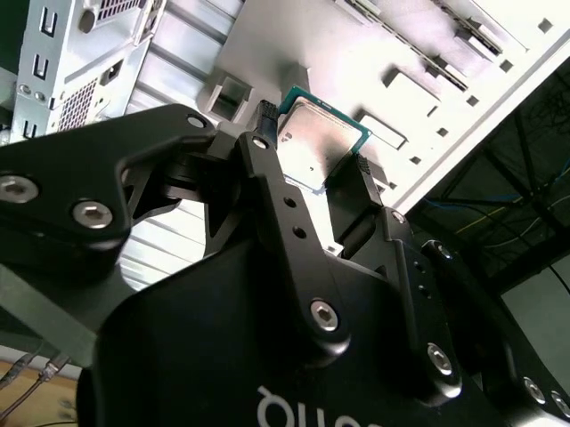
Which is the more faraway one, the spot at pixel x=511, y=136 or the spot at pixel x=551, y=236? -> spot at pixel x=551, y=236
In terms of depth, which comes first from the camera: the spot at pixel x=449, y=414 or the spot at pixel x=85, y=89? -> spot at pixel x=449, y=414
distance from the spot at pixel x=551, y=236 to the spot at pixel x=511, y=136? Measure in cm. Leave out the unit. -> 62.3
Tell me which of the spot at pixel x=475, y=237 and the spot at pixel x=472, y=20 sits nearer to the lens. -> spot at pixel x=472, y=20
I need to know if the spot at pixel x=267, y=178 is closer than 7 centimeters to the camera. (Y/N) -> N
